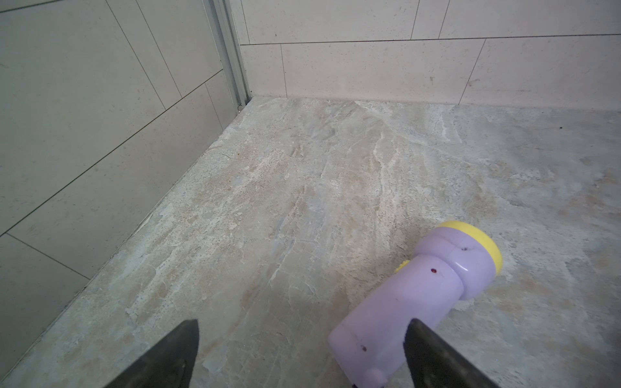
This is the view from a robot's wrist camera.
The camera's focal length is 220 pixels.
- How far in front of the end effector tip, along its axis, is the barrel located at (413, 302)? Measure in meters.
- about 0.028 meters
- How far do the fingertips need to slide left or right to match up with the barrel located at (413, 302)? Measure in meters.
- 0.066 meters to the right
